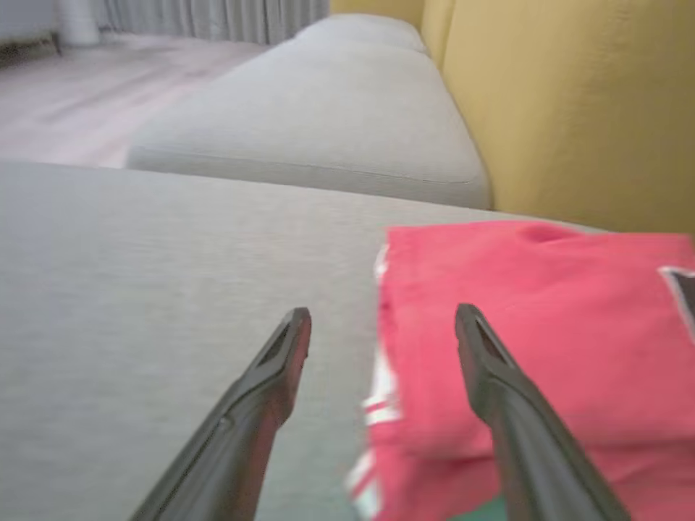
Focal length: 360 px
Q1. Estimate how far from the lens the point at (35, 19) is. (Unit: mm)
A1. 2244 mm

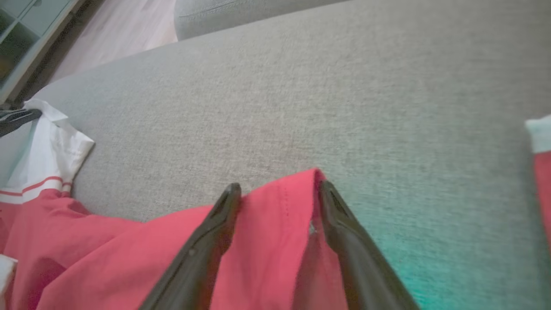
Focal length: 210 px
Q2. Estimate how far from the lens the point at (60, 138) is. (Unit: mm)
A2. 205 mm

